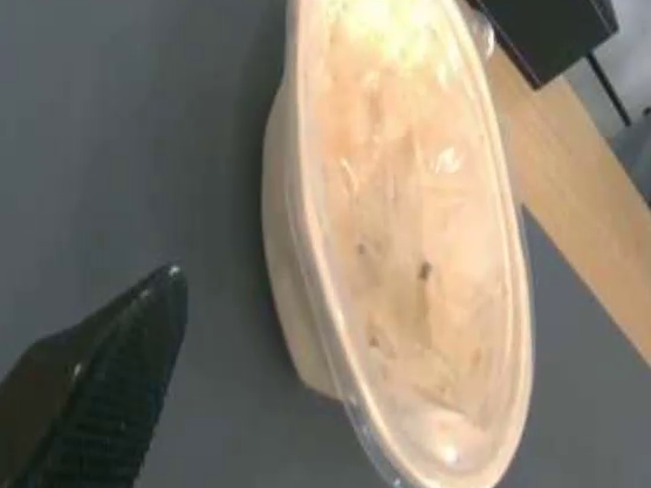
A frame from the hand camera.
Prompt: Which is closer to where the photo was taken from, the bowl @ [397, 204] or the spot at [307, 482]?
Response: spot at [307, 482]

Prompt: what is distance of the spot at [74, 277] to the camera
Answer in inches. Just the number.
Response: 7.6

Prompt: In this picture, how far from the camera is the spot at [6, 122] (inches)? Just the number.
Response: 7.6

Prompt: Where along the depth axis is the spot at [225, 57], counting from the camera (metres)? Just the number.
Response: 0.270

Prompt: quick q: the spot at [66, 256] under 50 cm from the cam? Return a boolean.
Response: True

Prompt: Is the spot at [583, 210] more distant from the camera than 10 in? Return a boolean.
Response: True

